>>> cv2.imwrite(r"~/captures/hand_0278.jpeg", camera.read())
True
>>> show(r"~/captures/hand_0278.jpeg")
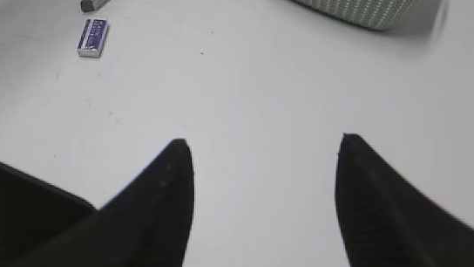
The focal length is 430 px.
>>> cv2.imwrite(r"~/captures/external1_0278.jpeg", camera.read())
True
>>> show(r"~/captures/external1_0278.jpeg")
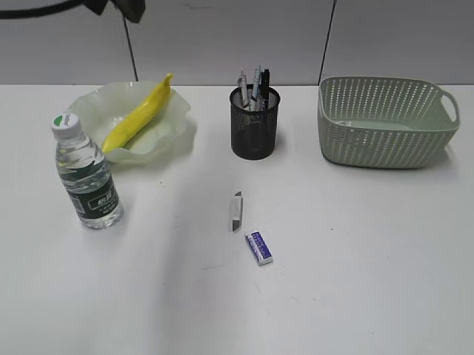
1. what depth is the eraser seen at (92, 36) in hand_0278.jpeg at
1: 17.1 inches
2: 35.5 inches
1: 17.1 inches
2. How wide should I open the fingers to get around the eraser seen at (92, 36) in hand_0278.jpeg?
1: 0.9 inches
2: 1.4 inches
1: 0.9 inches
